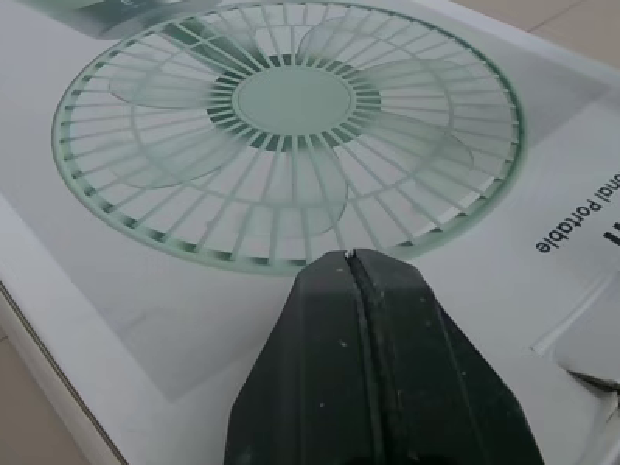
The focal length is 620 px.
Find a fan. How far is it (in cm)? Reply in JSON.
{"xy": [252, 136], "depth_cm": 13.8}
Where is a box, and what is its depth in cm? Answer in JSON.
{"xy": [142, 112], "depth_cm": 14.4}
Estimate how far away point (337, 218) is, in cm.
12.0
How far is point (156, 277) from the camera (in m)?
0.110
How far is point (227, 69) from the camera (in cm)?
15.8
